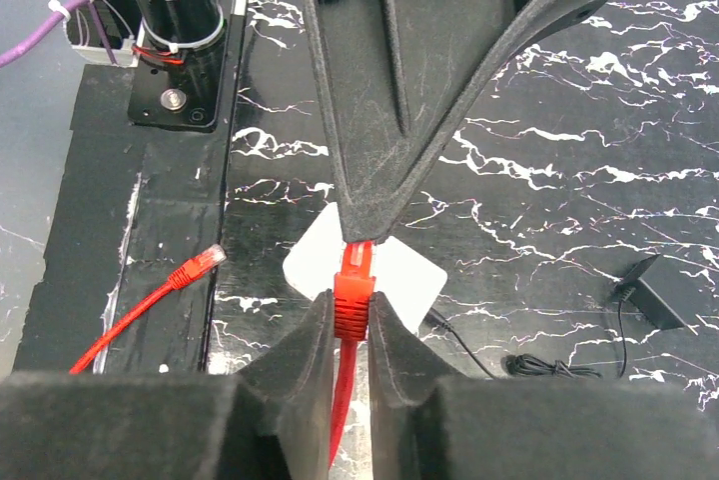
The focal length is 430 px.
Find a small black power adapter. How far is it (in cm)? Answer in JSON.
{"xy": [666, 297], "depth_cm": 32.8}
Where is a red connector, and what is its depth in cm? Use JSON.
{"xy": [208, 260], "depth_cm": 31.8}
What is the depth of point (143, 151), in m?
0.343
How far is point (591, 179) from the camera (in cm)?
38.4
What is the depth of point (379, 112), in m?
0.126
